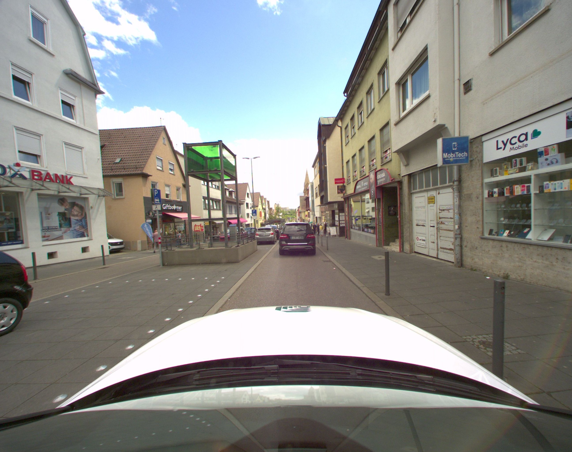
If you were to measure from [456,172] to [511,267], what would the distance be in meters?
2.65

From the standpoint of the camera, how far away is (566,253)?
12.0 feet

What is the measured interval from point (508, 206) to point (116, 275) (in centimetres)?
1272

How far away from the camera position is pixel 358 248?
1194cm

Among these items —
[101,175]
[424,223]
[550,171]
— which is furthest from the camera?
[101,175]

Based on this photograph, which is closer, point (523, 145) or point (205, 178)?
point (523, 145)

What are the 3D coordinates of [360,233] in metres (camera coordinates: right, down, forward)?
(4.95, 0.62, 15.13)

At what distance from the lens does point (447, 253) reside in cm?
675

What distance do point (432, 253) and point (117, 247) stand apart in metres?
20.2

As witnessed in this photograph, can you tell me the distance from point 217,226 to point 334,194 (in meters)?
23.1

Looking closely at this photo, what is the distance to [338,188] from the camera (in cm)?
1798

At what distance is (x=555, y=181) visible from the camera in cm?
381

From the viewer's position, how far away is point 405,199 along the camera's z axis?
28.7 feet

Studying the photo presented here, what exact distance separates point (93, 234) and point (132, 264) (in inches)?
209

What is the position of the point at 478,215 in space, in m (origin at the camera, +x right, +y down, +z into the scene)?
(4.72, -0.22, 5.35)

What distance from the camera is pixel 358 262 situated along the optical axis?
26.4 feet

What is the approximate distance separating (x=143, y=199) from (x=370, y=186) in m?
17.7

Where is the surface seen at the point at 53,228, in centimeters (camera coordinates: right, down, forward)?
(-1230, 21, 1111)

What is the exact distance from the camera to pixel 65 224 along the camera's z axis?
470 inches

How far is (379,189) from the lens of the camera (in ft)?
35.8

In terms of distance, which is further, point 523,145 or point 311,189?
point 311,189

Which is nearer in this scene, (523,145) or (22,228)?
(523,145)

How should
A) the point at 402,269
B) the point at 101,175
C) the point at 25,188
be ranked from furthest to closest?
the point at 101,175 > the point at 25,188 > the point at 402,269
